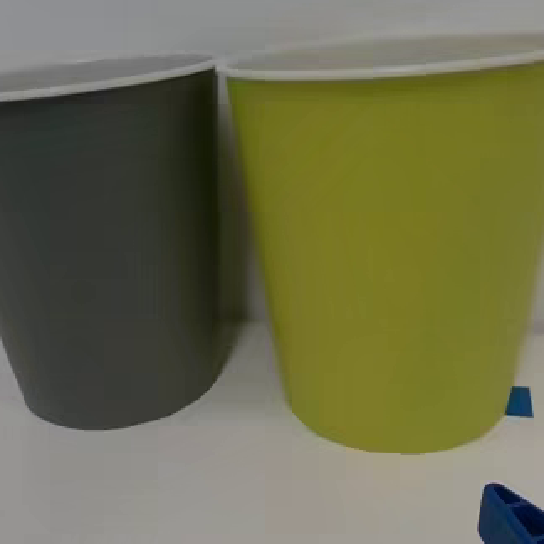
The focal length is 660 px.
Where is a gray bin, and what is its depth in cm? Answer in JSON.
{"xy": [91, 230], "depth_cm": 39.0}
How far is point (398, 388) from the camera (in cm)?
38.8
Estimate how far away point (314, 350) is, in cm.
40.2
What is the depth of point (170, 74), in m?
0.368
